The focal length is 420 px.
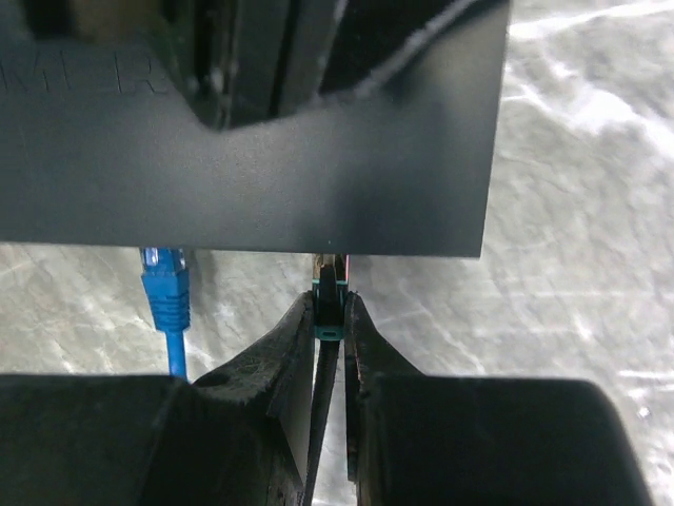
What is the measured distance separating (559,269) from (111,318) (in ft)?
0.571

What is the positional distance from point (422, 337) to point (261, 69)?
0.139 metres

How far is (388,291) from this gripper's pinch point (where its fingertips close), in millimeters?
22

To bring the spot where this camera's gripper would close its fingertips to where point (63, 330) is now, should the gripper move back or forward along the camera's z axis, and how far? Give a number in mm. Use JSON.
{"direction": "forward", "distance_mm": 22}

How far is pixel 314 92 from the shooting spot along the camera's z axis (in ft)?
0.143

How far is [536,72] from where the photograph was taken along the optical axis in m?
0.125

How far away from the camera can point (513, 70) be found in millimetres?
125

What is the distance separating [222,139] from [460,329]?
10.8 cm

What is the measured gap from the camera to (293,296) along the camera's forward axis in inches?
6.21

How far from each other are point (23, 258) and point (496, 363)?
0.190m

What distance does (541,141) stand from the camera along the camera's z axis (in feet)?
0.433

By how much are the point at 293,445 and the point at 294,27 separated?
56 millimetres

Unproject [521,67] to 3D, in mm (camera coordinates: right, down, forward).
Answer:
(54, -55, 125)

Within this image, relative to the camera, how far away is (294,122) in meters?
0.107

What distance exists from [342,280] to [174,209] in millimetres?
55

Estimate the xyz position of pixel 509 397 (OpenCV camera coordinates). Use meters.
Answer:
(0.013, 0.012, 0.033)

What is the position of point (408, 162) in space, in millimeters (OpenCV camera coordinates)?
(17, -23, 110)

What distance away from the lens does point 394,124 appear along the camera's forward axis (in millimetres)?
107

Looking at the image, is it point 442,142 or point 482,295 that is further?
point 482,295

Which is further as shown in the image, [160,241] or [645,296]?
[645,296]

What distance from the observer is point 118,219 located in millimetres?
120

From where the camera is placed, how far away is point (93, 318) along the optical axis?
0.168 m

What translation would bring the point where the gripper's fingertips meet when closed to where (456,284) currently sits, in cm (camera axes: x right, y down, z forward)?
(4.6, -0.6, 0.2)

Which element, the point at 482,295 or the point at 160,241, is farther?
the point at 482,295

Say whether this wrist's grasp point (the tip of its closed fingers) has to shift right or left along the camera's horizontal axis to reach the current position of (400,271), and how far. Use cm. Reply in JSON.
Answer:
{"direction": "right", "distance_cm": 2.6}

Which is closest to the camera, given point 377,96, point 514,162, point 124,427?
point 124,427

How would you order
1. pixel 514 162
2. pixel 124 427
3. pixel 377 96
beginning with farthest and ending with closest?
pixel 514 162 > pixel 377 96 > pixel 124 427
